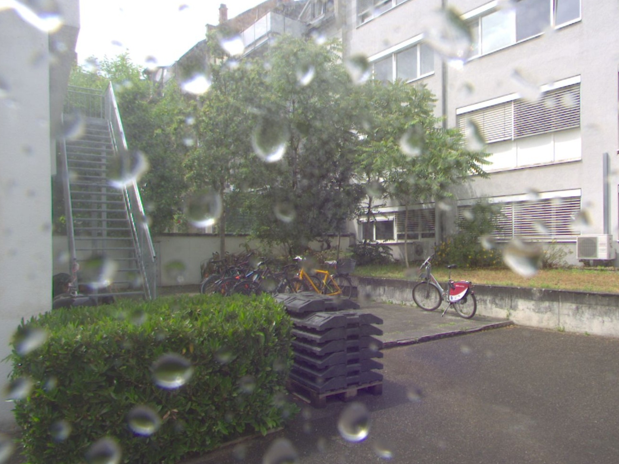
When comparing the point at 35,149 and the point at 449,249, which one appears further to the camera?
the point at 449,249

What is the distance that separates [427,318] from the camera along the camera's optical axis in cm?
877

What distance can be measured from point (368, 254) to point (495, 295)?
6.88 m

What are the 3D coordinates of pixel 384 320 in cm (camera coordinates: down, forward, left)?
(160, 867, -141)

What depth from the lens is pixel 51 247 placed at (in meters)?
4.80

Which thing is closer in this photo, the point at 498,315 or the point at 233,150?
the point at 498,315

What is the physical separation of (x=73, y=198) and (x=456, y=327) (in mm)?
7599

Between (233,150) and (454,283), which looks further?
(233,150)

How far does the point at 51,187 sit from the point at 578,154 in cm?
1291

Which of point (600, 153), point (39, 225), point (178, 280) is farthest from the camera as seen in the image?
point (178, 280)

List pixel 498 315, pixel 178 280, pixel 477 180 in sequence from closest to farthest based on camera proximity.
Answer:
pixel 498 315 → pixel 477 180 → pixel 178 280

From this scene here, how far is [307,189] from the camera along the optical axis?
1539 cm

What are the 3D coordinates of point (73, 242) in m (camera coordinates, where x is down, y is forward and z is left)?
(0.18, 7.78, 3.69)

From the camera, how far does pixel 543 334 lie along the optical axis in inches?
293

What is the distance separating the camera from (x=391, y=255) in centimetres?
1541

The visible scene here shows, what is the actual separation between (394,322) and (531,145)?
28.6 feet

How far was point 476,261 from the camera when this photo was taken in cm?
1318

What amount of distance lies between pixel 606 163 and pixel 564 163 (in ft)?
3.94

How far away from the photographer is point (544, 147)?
530 inches

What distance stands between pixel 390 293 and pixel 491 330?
3.31 meters

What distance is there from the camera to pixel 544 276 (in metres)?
10.0

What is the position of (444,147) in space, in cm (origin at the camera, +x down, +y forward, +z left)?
(-223, 1257, -373)

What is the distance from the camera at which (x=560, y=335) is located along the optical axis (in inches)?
288
